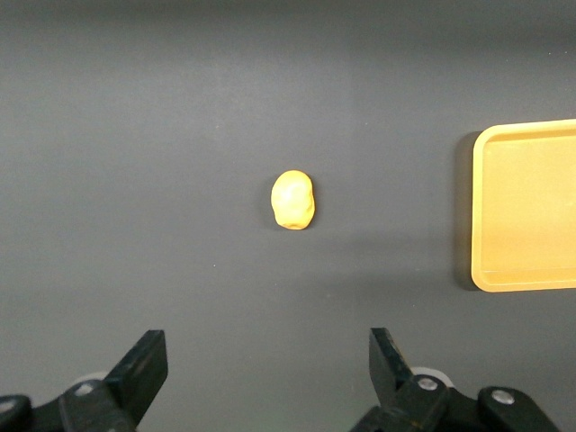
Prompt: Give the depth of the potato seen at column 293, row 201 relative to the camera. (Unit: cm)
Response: 52.4 centimetres

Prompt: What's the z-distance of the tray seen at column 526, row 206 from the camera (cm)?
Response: 56.0 centimetres

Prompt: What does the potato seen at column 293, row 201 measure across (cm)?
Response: 6.8 centimetres

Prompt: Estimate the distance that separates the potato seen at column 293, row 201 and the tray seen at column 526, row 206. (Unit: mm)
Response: 379 millimetres

